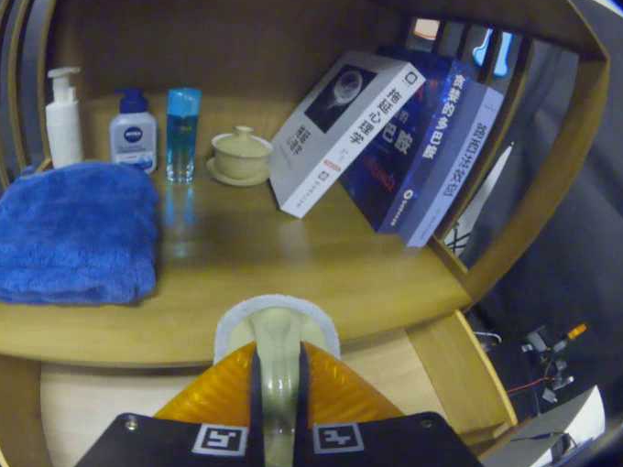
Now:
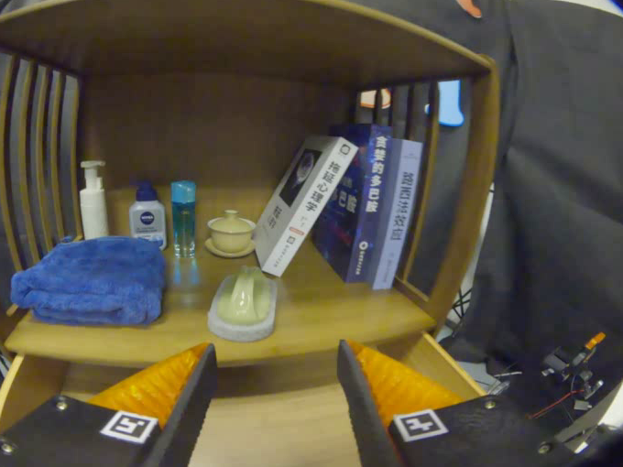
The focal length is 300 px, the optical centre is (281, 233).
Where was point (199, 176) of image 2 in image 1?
[203, 82]
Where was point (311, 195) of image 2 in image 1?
[360, 125]
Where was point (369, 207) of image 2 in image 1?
[427, 152]
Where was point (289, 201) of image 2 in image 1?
[323, 126]
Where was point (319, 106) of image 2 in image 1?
[364, 23]
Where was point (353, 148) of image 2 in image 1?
[420, 79]
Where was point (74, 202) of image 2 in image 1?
[39, 122]
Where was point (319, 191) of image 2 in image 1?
[369, 122]
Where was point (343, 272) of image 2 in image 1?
[375, 220]
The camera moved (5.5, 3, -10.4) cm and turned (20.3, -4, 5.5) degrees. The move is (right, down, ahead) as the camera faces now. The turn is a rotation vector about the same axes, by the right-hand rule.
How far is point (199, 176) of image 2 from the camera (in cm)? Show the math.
Match in image 1: (203, 82)
Lens distortion: too large to triangulate
Estimated depth ≈ 54.3 cm
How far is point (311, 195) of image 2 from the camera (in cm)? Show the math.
Match in image 1: (360, 125)
Lens distortion: too large to triangulate
Estimated depth ≈ 42.5 cm
